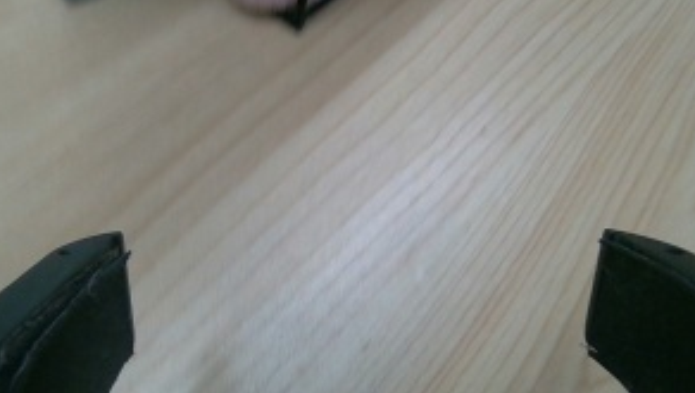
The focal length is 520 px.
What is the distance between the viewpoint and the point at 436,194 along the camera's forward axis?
0.162 metres

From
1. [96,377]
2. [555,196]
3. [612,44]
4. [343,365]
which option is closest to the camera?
[96,377]

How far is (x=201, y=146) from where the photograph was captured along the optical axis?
0.542 ft

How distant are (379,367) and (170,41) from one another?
133 millimetres

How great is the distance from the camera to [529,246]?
0.156 m

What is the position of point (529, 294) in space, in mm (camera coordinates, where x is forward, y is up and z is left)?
(149, -28, -51)

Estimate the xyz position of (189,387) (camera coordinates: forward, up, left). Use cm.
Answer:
(13.2, -5.1, 4.2)

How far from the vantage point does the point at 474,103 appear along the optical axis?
0.178 metres

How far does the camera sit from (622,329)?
92 millimetres

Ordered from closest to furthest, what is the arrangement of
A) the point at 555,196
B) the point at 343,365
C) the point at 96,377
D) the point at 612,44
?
the point at 96,377, the point at 343,365, the point at 555,196, the point at 612,44

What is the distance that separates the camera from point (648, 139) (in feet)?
0.574

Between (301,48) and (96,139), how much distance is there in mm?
77

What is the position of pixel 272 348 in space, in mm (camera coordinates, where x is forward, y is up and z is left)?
(138, -42, 21)

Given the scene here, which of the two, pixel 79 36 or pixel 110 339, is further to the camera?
pixel 79 36

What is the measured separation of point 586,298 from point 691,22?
0.385 feet

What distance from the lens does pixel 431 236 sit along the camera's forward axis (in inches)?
6.12

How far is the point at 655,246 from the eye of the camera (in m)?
0.089

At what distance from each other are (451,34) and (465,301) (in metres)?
0.098

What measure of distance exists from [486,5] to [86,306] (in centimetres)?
17.6

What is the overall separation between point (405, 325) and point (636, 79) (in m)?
0.119

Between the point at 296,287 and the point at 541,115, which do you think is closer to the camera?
the point at 296,287

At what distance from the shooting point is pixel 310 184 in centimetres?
16.1

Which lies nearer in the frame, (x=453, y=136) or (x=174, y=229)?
(x=174, y=229)
